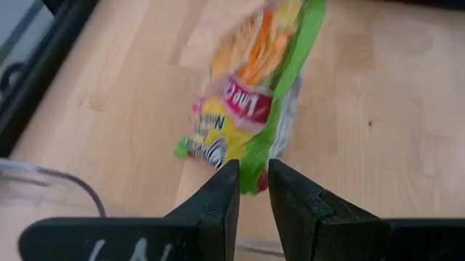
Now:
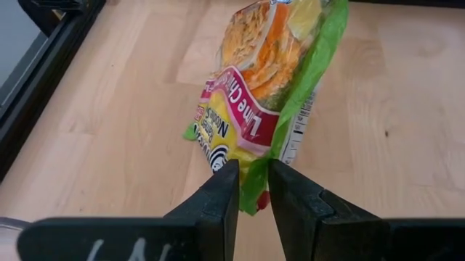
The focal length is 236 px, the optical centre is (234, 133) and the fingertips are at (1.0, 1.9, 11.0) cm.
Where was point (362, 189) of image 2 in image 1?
[344, 170]
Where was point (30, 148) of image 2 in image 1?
[42, 118]
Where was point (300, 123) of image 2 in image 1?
[291, 105]
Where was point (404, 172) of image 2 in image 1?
[382, 157]
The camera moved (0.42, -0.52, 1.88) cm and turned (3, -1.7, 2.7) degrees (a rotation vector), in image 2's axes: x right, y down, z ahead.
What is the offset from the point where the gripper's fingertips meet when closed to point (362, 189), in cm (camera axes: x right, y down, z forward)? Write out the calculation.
In image 1: (344, 170)
Lens distortion: small
Without the rotation = (344, 170) rotated by (-3, 1.7, -2.7) degrees = (356, 178)
Shift in y = 178 − 189 = -11 px
Pixels from centre = 178 − 133 = 45 px
Depth = (focal length × move down − pixels from centre × move ahead) ÷ shift = (236 × (-0.52) − 45 × 1.88) ÷ (-11) = (-122.72 − 84.6) ÷ (-11) = -207.32 ÷ (-11) = 18.8 cm
Right of the camera ≈ 10.3 cm
Down from the camera ≈ 4.6 cm
Offset = (right, down, depth) − fingertips = (10.3, 4.6, 18.8) − (1.0, 1.9, 11.0) = (9.3, 2.7, 7.8) cm
Between the fingers? no
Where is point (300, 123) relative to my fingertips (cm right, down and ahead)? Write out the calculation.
In image 1: (291, 105)
Lens distortion: small
Without the rotation = (291, 105) rotated by (-3, 1.7, -2.7) degrees = (297, 114)
Shift in y = 114 − 123 = -9 px, too small to triangulate
Estimated depth ≈ 10.5 cm
Right of the camera = (x − centre x) × depth ÷ focal length = (300 − 234) × 10.5 ÷ 236 = 2.9 cm
Down from the camera = (y − centre y) × depth ÷ focal length = (123 − 133) × 10.5 ÷ 236 = -0.4 cm
Offset = (right, down, depth) − fingertips = (2.9, -0.4, 10.5) − (1.0, 1.9, 11.0) = (1.9, -2.3, -0.5) cm
Between the fingers? no
